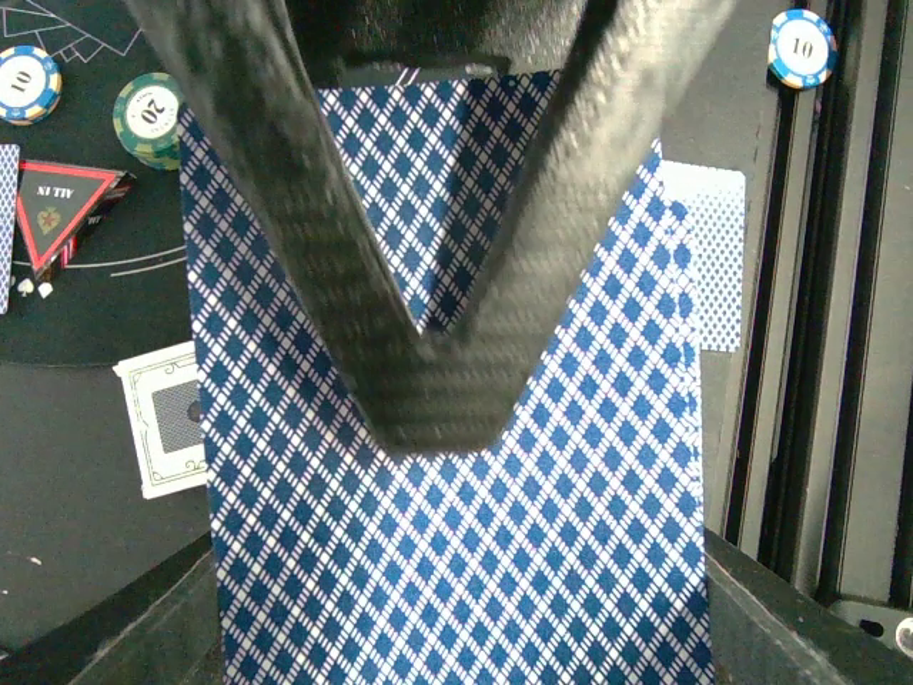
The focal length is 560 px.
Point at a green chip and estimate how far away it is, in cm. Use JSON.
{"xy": [147, 119], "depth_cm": 26.2}
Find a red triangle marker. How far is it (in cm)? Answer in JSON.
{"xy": [60, 207], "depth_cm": 27.2}
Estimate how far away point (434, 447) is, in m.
0.068
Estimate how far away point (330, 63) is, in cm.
10.7
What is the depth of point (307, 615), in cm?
6.8
